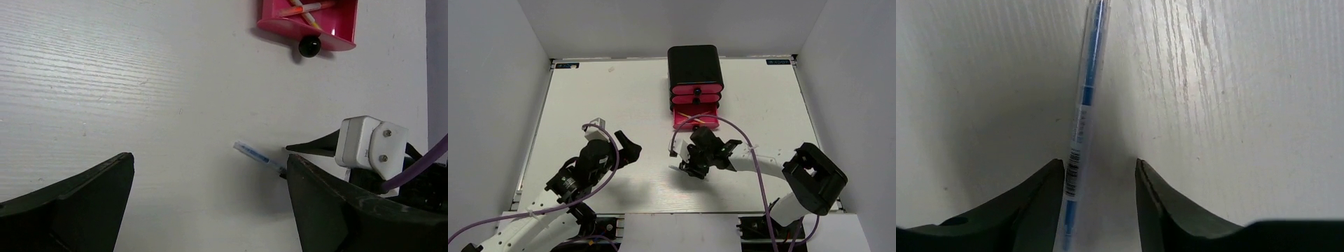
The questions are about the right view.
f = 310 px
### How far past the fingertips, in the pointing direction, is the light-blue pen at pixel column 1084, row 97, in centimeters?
Close to 2.2cm.

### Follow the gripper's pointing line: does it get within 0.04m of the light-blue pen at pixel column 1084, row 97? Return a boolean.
true

